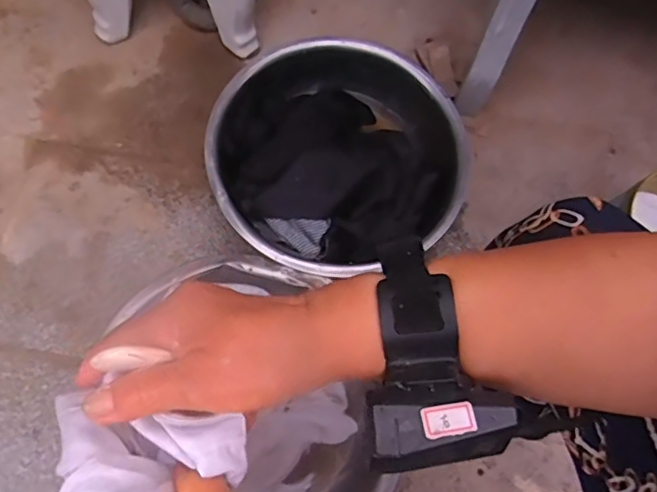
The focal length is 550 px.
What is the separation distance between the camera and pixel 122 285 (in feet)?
2.443

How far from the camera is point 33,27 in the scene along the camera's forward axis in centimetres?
85.3

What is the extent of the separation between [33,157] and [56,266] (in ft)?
0.564

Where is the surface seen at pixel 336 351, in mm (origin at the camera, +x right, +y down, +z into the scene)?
(4, 50, 258)

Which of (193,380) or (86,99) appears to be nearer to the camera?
(193,380)

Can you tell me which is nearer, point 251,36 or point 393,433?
point 393,433

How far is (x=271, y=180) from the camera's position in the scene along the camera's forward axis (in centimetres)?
69.4

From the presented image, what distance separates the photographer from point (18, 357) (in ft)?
2.334

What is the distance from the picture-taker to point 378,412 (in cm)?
24.8

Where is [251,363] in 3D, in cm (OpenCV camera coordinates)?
(-3.5, 5.4, 24.9)

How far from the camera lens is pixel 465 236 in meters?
0.808

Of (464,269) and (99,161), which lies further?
(99,161)

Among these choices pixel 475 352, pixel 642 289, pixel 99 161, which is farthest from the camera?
pixel 99 161

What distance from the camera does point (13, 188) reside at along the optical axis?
77.7cm

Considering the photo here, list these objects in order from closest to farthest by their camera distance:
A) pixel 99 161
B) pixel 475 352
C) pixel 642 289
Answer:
pixel 642 289 < pixel 475 352 < pixel 99 161

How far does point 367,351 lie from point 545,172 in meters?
0.681

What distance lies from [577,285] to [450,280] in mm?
56

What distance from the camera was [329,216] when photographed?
0.681 meters

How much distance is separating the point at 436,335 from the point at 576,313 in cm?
6.2

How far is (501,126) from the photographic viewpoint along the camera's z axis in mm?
851

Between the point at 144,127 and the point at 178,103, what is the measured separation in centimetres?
6.4

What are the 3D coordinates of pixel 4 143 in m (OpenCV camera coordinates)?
(-0.479, -0.151, 0.795)

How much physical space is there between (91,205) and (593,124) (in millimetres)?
769
